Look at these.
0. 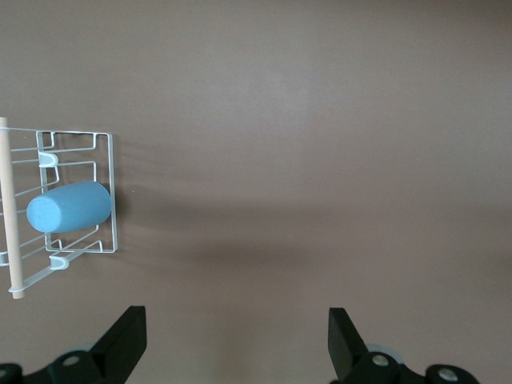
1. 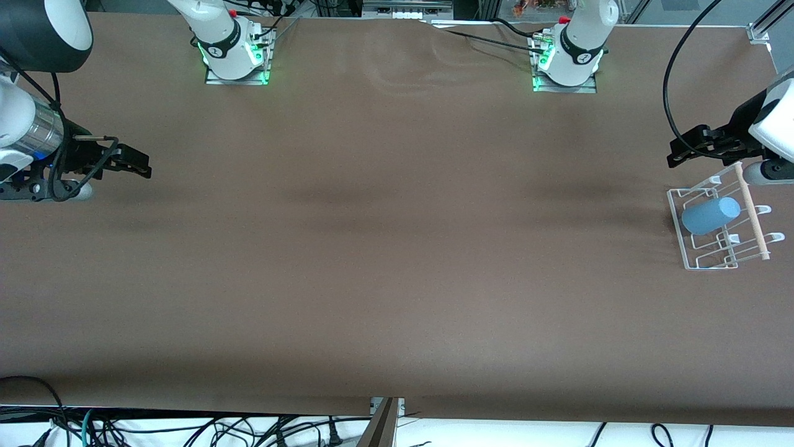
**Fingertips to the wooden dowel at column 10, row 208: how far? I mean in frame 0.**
About 41.8 cm.

